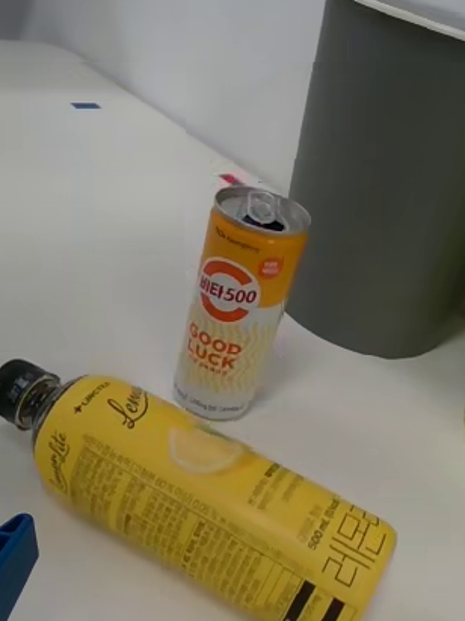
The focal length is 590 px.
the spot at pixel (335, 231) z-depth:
423 millimeters.
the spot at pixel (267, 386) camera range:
405 millimeters.
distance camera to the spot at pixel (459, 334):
521 millimeters.
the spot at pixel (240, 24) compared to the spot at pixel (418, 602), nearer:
The spot at pixel (418, 602).
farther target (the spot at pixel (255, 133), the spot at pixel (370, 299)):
The spot at pixel (255, 133).
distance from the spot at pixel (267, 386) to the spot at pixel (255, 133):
401 millimeters.
